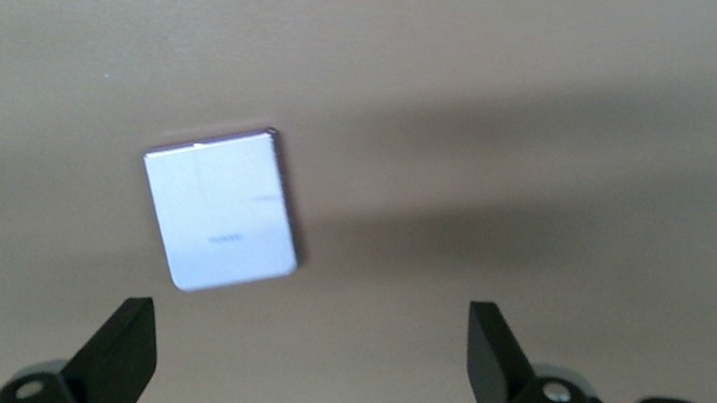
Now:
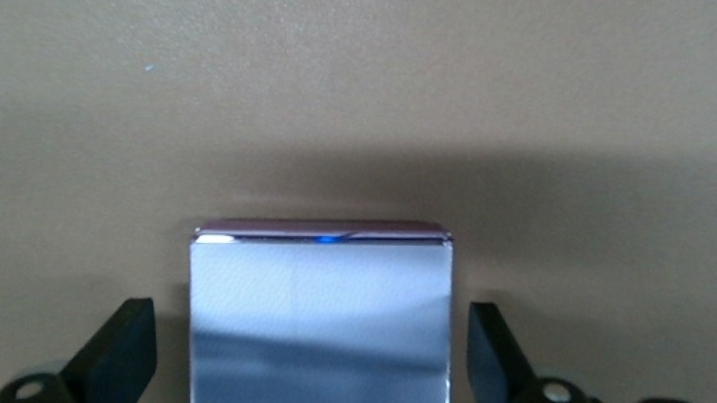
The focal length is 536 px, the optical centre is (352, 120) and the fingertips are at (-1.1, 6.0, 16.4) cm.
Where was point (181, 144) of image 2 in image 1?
[136, 121]
